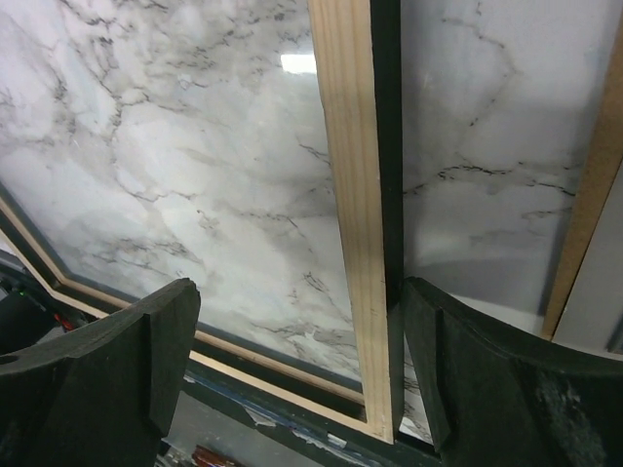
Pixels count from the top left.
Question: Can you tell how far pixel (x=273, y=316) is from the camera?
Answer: 22.6 centimeters

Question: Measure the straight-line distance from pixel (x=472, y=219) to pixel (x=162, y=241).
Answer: 17.9 centimeters

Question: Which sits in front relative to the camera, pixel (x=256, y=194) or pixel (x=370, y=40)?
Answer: Pixel (x=370, y=40)

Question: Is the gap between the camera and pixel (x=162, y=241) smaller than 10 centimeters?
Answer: No

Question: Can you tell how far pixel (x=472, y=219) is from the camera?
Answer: 12.2 centimeters

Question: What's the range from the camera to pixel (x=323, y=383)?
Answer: 24.6 centimeters

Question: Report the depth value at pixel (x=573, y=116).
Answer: 9.1 centimeters

